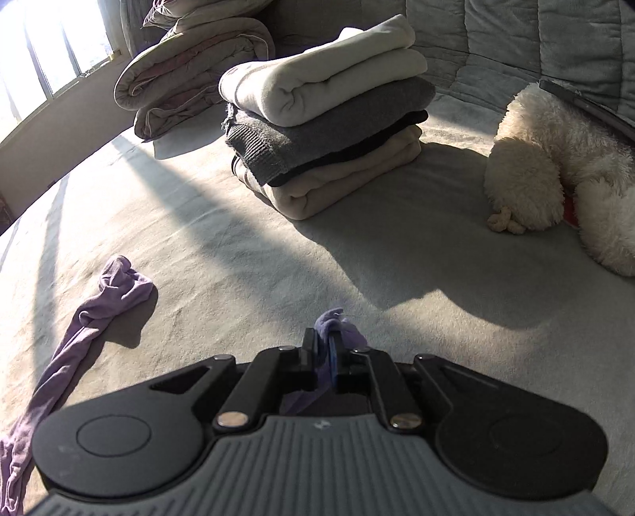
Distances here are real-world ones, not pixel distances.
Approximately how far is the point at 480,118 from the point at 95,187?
861 millimetres

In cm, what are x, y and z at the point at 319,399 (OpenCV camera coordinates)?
(0.0, 7.6, 15.2)

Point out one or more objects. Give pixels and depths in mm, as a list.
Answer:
- white plush toy (555, 174): 203 mm
- rolled duvet (190, 75): 680 mm

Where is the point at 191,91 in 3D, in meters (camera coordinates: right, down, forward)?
(-0.384, -0.514, 0.715)

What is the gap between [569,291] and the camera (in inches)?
6.68

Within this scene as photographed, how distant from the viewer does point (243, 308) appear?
235 mm

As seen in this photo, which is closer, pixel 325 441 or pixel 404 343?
pixel 325 441

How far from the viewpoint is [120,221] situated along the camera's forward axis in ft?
1.321

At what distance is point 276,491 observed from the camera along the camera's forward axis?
0.120 ft

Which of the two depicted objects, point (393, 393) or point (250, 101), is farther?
point (250, 101)

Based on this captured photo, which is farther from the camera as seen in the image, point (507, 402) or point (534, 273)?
point (534, 273)

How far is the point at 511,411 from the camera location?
0.171 feet

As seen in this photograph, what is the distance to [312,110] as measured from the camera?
0.726 ft

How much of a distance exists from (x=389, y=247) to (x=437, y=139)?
0.202m

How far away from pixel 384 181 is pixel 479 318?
185 millimetres

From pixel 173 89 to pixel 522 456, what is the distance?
97.3cm

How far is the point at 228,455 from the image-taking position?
4.4 centimetres

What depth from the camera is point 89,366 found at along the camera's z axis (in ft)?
0.732
